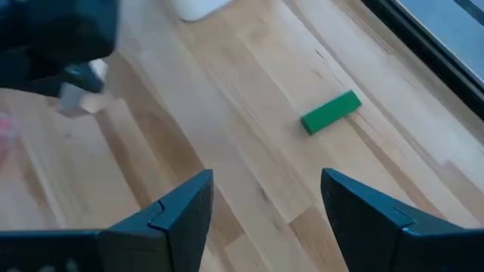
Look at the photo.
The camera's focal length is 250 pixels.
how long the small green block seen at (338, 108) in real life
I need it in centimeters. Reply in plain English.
Around 7.7 cm long.
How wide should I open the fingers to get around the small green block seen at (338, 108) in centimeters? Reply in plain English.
About 2.3 cm across.
